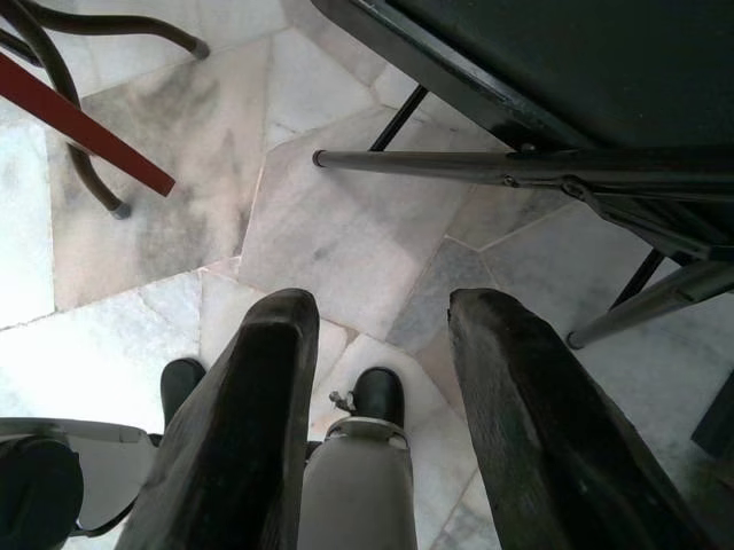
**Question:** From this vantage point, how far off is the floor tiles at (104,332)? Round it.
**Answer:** approximately 0.68 m

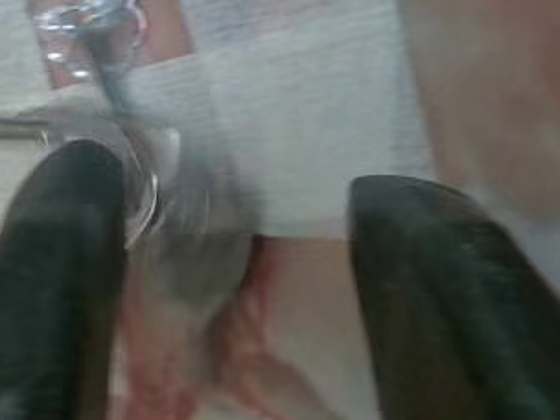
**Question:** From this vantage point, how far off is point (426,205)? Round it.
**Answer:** approximately 0.09 m

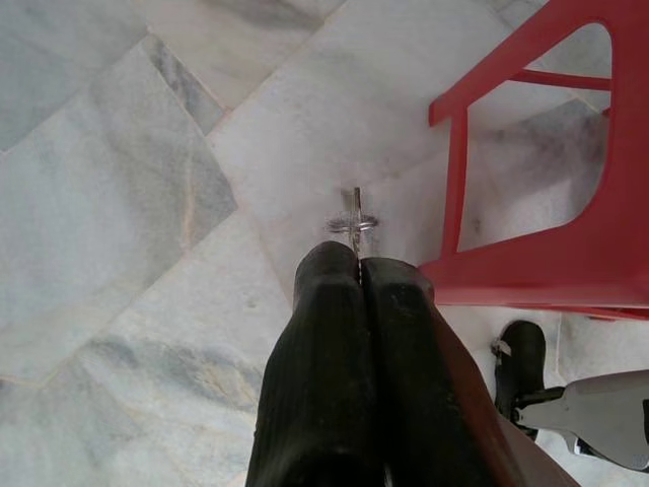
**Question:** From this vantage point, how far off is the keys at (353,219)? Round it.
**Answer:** approximately 0.64 m

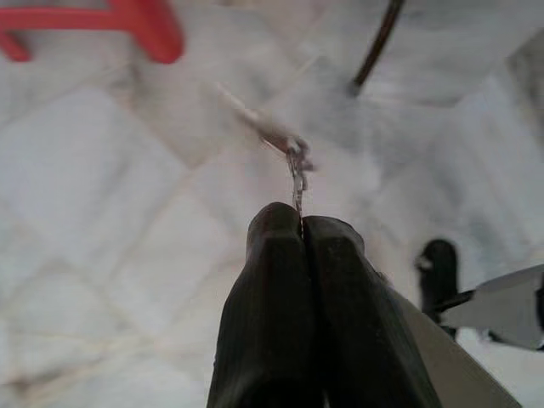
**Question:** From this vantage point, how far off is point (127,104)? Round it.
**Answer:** approximately 0.67 m

